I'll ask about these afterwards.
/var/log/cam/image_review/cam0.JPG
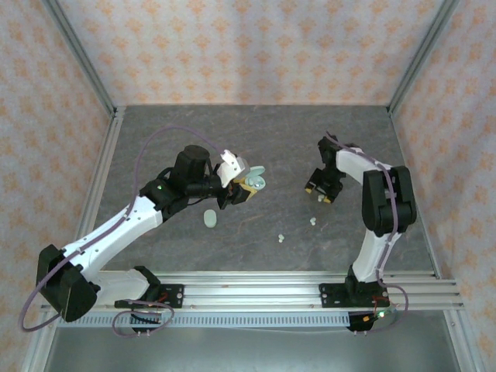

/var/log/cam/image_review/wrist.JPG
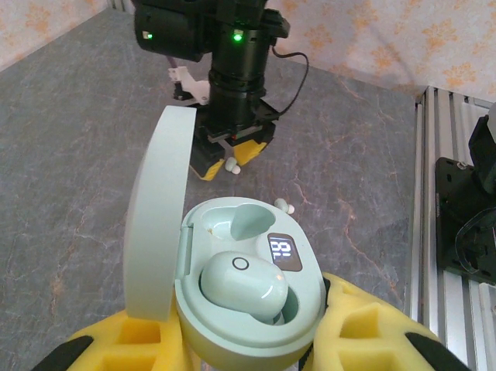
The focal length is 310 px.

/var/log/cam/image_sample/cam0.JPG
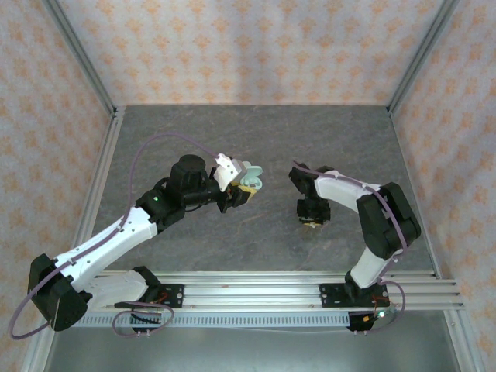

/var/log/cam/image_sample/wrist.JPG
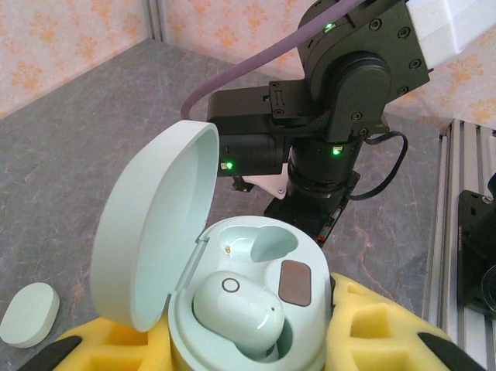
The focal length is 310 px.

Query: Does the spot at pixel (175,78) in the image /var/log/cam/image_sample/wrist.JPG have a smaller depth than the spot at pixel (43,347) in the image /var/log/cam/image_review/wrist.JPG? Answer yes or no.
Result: No.
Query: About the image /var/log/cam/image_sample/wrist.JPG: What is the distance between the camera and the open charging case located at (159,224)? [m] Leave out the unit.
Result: 0.080
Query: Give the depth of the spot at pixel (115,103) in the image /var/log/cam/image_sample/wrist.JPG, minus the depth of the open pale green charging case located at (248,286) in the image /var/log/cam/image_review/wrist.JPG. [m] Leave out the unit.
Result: 0.504
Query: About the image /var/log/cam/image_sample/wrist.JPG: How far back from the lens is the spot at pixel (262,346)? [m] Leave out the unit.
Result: 0.064
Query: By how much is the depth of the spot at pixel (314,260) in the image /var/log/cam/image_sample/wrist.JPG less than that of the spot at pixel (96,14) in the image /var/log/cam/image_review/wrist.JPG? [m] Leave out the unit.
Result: 0.585
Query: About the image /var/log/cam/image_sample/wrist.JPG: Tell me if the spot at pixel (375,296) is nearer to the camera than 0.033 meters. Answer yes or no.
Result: No.
